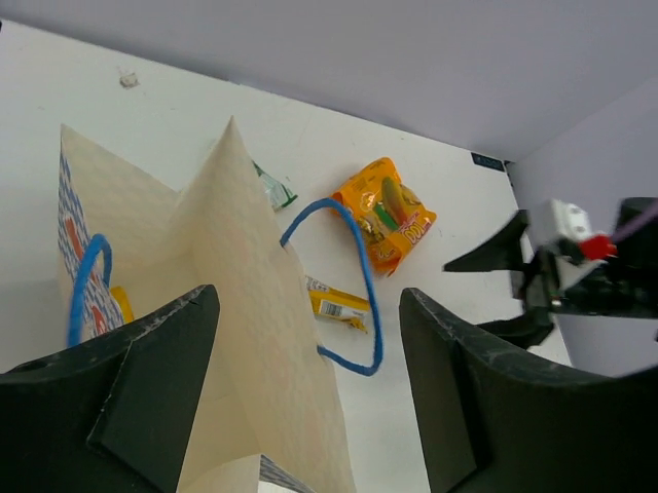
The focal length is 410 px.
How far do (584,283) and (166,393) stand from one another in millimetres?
416

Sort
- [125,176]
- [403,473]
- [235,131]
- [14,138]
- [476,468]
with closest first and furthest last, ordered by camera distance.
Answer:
[476,468] < [125,176] < [235,131] < [14,138] < [403,473]

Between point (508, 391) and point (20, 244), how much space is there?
51.9 cm

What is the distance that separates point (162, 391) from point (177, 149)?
53.0 cm

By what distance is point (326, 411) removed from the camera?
265 mm

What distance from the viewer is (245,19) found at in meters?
0.577

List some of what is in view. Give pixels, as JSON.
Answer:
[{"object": "blue string handles", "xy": [369, 279]}]

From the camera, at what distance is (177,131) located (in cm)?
58.4

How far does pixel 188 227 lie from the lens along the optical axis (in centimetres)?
39.0

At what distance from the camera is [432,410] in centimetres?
10.6

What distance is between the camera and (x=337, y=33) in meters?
0.615

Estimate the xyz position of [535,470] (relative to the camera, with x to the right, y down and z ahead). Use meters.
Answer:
(0.032, 0.033, 0.060)

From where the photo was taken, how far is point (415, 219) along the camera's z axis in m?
0.654

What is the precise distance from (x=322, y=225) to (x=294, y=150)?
0.459 ft

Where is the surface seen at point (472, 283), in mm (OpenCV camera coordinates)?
(286, 63, 760)

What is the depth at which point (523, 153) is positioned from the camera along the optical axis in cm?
98.1

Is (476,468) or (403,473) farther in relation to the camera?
(403,473)

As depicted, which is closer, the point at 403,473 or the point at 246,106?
the point at 403,473
